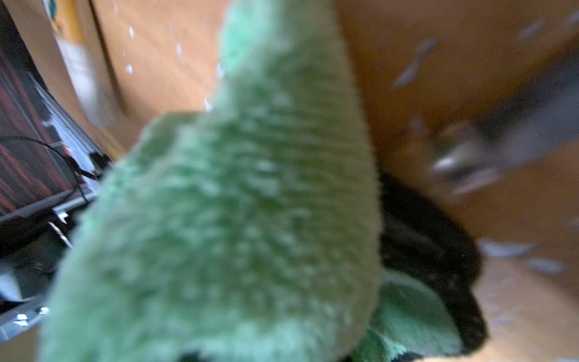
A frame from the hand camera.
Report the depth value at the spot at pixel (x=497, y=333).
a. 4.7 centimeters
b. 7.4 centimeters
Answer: b.
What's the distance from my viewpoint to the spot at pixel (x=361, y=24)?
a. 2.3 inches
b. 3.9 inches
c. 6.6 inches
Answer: a.
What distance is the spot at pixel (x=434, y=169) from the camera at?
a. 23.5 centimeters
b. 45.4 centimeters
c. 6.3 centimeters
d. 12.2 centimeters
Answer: c.
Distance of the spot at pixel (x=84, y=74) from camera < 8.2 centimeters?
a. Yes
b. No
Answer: b.
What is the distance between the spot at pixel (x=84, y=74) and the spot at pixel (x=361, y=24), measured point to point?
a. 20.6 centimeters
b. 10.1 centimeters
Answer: a.
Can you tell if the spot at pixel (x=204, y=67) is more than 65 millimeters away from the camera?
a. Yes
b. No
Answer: a.
